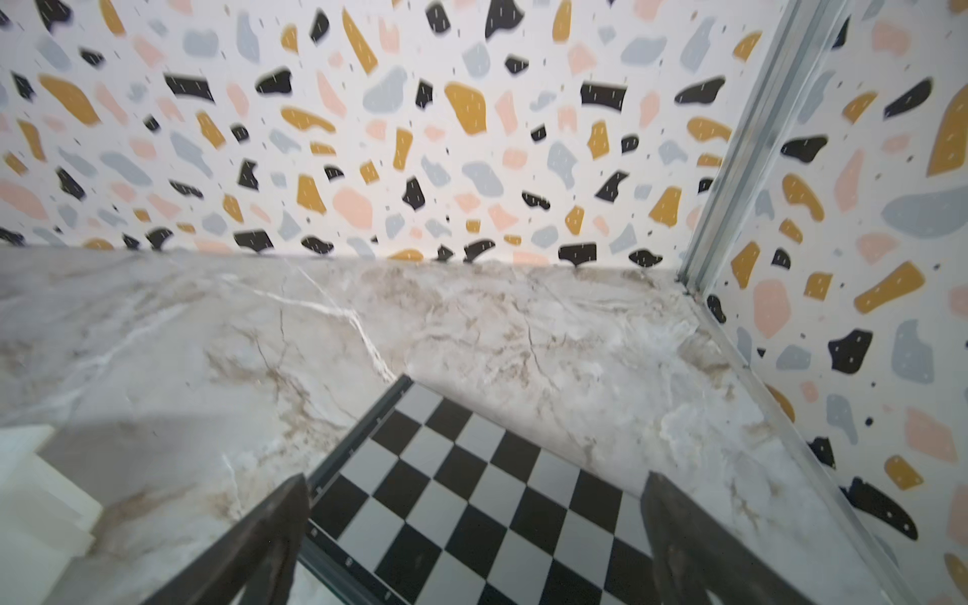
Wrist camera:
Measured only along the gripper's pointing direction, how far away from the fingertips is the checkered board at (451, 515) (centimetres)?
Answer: The forward offset of the checkered board at (451, 515) from the gripper's fingertips along the gripper's axis is 6.5 centimetres.
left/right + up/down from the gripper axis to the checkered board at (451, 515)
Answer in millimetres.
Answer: The in-plane displacement from the gripper axis to the checkered board at (451, 515) amounts to 16 millimetres left and 109 millimetres down.
